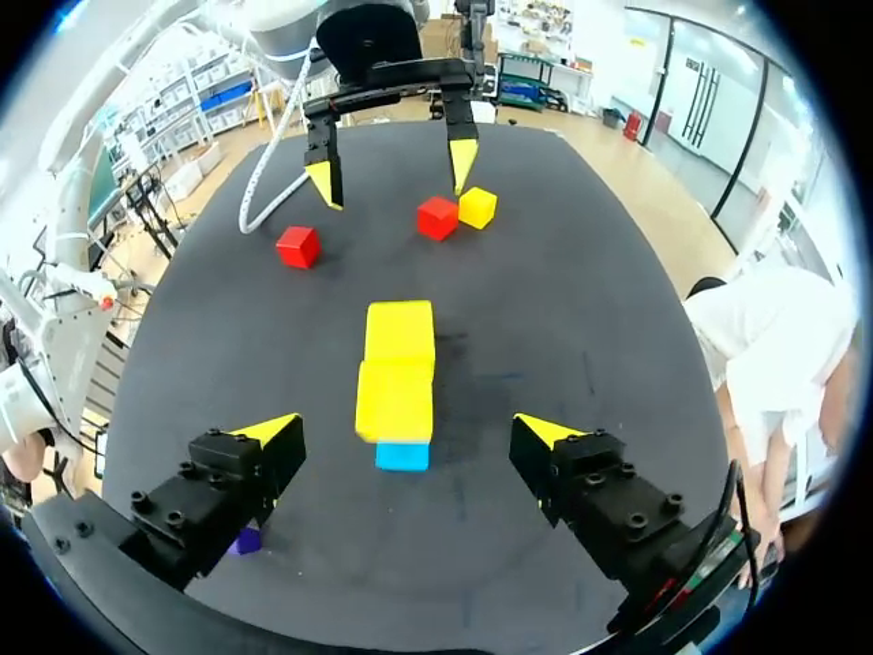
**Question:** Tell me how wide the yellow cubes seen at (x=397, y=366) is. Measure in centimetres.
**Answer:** 3.1 cm

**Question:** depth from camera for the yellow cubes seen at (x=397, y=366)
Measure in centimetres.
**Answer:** 11.9 cm

